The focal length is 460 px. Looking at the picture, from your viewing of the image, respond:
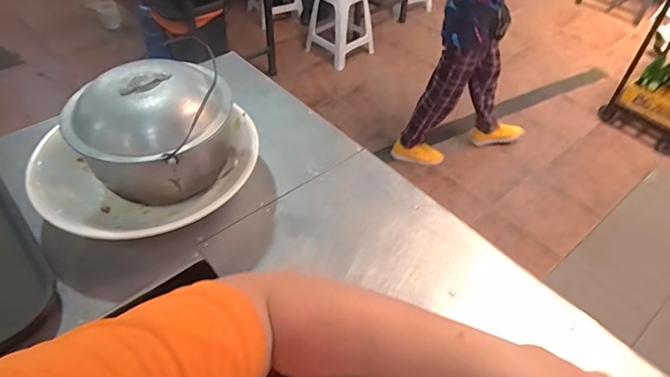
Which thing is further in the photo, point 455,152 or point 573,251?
point 455,152

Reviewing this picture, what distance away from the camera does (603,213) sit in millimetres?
2409

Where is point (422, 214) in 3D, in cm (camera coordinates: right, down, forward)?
(12.3, 3.7, 64.5)

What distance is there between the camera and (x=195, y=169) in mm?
585

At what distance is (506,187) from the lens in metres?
2.518

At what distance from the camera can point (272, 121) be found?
0.813 m

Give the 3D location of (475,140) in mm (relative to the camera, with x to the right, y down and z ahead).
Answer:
(828, -285, 2710)

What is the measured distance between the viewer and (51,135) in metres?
0.674

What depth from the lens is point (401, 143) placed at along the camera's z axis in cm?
260.1

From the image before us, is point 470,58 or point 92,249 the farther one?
point 470,58

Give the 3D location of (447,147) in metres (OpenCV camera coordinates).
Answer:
(0.658, -0.240, 2.692)

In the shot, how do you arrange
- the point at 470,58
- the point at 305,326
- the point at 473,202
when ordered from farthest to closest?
the point at 473,202, the point at 470,58, the point at 305,326

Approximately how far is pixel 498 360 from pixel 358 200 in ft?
1.117

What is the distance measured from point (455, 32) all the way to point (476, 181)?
0.890 metres

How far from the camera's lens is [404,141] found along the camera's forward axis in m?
2.592

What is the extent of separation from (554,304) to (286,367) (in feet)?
1.164

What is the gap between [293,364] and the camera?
0.368 m

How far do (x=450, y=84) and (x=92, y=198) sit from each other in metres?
1.826

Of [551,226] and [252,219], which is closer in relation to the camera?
[252,219]

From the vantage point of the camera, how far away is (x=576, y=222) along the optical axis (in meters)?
2.368

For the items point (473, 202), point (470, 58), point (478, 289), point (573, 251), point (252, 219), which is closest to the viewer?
point (478, 289)

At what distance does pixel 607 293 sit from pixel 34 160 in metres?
2.230

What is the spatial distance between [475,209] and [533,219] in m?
0.292
